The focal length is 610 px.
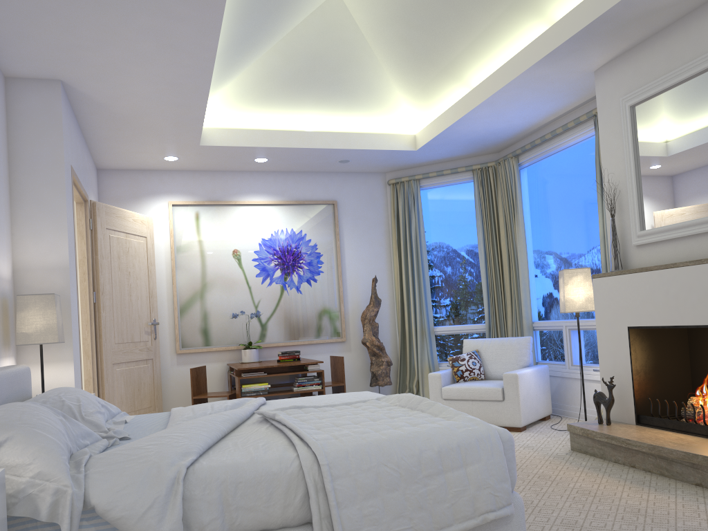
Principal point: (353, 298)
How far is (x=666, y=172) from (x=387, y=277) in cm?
333

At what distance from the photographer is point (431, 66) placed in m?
4.90

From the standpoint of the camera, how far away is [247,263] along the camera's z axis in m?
6.07

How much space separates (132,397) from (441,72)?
3704 mm

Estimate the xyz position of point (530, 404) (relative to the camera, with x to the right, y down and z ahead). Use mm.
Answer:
(1388, 836, 4812)

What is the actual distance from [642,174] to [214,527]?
3251 mm

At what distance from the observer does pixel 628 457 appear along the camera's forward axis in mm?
3471

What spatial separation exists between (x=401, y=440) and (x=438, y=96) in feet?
12.9

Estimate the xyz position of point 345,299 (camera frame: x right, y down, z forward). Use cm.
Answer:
(-9, 1, 636)

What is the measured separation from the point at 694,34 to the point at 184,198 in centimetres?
438

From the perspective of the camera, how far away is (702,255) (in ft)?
11.1

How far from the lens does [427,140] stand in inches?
218

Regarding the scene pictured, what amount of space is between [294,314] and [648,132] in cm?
364

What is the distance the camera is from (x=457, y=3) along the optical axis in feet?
13.5

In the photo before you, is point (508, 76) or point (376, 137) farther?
point (376, 137)

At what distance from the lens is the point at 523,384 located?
15.5 feet

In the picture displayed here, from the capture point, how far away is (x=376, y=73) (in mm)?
5266

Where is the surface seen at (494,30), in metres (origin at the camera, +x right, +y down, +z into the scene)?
(0.96, -1.84, 4.19)

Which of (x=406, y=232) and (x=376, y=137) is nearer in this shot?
(x=376, y=137)

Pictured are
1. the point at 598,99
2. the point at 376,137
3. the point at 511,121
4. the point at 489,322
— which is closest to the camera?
the point at 598,99

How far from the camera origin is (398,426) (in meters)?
2.17

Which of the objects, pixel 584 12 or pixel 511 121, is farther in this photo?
pixel 511 121

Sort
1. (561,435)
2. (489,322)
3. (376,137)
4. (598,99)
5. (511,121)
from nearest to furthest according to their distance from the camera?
(598,99) → (561,435) → (511,121) → (376,137) → (489,322)
